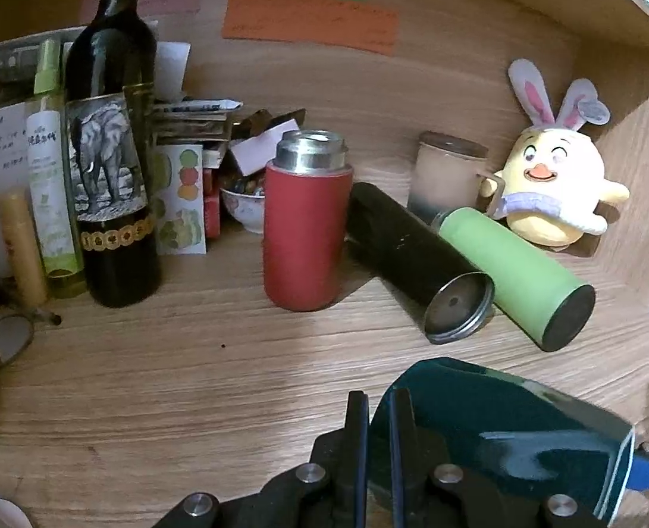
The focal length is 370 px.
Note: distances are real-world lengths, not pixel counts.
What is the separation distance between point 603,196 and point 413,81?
0.985ft

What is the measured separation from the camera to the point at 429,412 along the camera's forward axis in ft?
0.388

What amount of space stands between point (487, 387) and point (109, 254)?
0.261 meters

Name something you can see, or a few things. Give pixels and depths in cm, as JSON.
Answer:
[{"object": "chick plush", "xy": [553, 187], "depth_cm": 40.0}, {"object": "wine bottle", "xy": [110, 162], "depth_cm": 21.2}, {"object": "beige mug", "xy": [447, 175], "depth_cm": 41.5}, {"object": "red flask", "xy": [307, 222], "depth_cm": 24.3}, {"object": "black tumbler", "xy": [416, 264], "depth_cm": 25.7}]

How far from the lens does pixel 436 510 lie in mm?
61

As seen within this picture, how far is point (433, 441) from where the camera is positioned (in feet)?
0.283

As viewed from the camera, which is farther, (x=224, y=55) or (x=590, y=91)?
(x=590, y=91)

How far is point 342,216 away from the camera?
0.256 meters

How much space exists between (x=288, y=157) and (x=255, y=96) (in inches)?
8.67

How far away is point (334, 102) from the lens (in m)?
0.425

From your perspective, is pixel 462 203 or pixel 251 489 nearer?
pixel 251 489

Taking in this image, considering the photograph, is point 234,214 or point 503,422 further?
point 234,214

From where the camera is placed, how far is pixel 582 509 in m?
0.047

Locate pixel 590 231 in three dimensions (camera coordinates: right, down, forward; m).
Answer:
(0.340, -0.053, 0.381)

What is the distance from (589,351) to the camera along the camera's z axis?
0.260 meters

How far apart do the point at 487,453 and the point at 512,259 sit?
0.222m

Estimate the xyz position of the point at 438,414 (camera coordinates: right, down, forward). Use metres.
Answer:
(0.039, 0.053, 0.116)

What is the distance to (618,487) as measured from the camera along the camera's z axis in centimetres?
6.7
